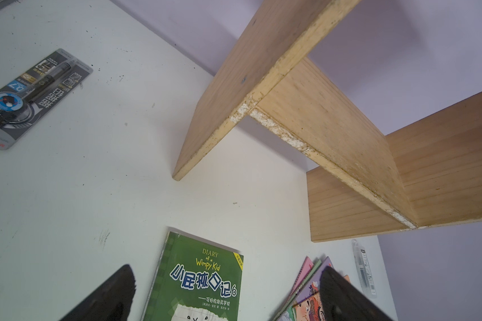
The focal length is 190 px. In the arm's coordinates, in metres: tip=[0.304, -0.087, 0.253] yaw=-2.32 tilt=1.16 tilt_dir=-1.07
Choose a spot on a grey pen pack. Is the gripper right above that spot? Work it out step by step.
Grey pen pack: at (5, 115)
Where the gripper would land: (126, 291)
Error right in the image ≈ -0.198 m
Error up in the image ≈ 0.181 m
Image right, in the arm's axes = (cos(yaw), sin(yaw)) = (cos(-2.32), sin(-2.32)) = (-0.681, -0.732)
Image up, in the arm's axes = (-sin(yaw), cos(yaw)) = (0.732, -0.681)
Move = error right × image right + error up × image up = -0.198 × (-0.681, -0.732) + 0.181 × (0.732, -0.681) = (0.267, 0.022) m
Target = tip + move = (0.304, -0.087) + (0.267, 0.022) = (0.571, -0.065) m
Distance to move = √(0.267² + 0.022²) = 0.268 m
Lined up (within 0.02 m)? 0.268 ≥ 0.02, so no
